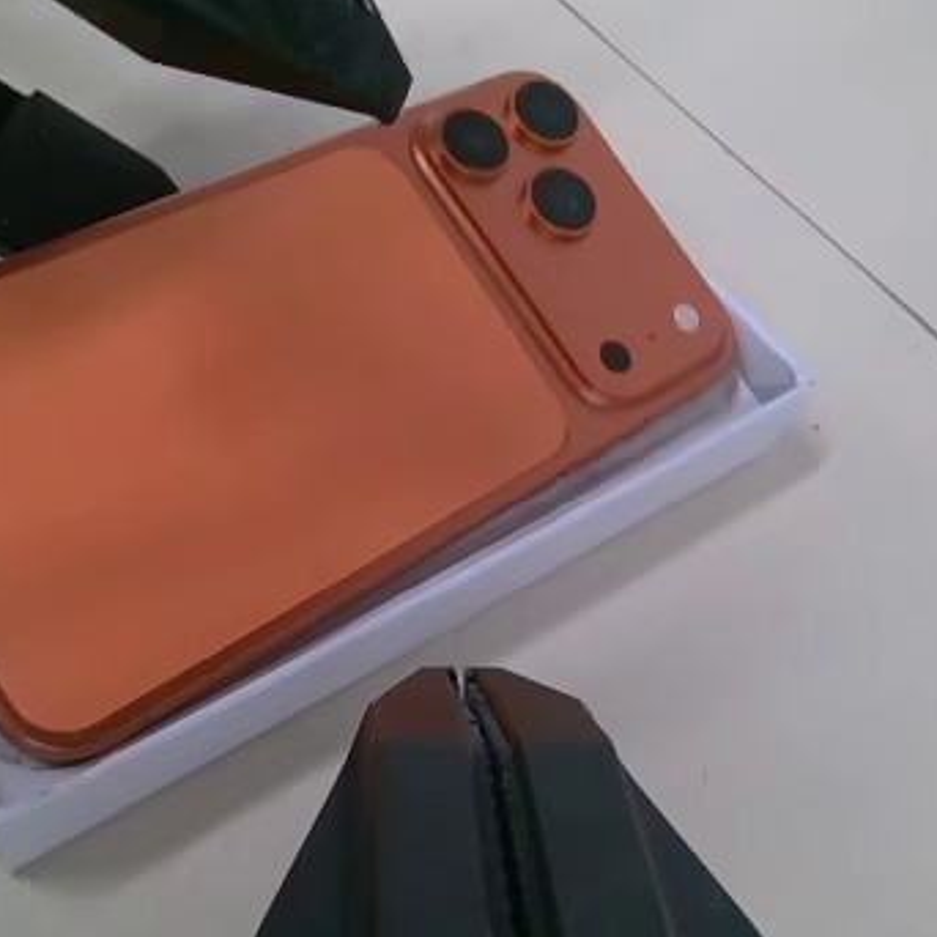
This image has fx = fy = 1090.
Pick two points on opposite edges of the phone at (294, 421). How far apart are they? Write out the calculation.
Physical size ~ 7.7 cm
Endpoints: (173, 198), (385, 587)
Size in the image = sqrt((385 - 173)**2 + (587 - 198)**2) = 443 px
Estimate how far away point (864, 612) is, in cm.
21.1
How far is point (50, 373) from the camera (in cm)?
16.8
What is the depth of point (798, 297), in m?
0.257
